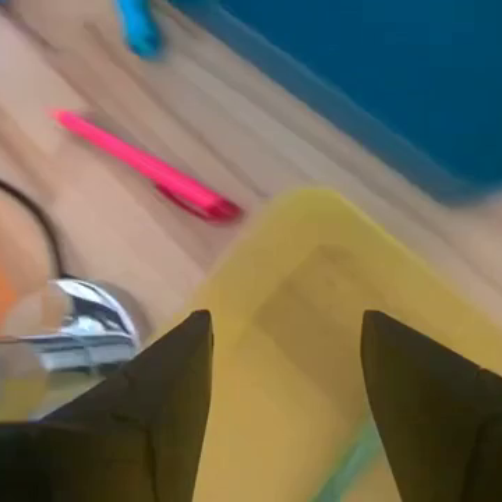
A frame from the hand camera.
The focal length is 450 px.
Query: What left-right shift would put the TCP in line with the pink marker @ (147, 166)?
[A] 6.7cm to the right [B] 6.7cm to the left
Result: [B] 6.7cm to the left
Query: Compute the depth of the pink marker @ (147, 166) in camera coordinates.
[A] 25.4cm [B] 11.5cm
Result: [A] 25.4cm
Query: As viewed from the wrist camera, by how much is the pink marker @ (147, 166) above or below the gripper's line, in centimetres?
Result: 1.3cm up.
